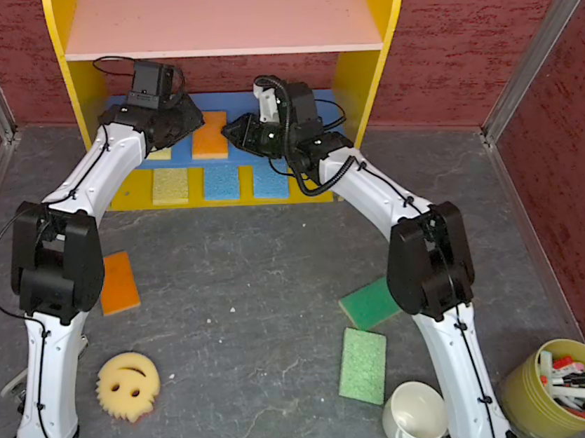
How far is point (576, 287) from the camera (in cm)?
98.7
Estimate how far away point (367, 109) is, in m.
0.894
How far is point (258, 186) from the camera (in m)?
1.095
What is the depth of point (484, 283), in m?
0.984
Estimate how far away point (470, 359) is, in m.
0.645
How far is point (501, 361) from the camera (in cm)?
89.8
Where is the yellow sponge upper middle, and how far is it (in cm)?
(169, 186), 110.2 cm
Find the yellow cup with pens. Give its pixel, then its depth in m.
(566, 389), 0.767 m
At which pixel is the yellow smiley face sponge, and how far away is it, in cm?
(131, 376), 82.7 cm
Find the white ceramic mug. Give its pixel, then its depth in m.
(415, 413), 0.819 m
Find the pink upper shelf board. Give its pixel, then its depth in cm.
(250, 16), 83.2 cm
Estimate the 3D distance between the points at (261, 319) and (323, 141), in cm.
35.4
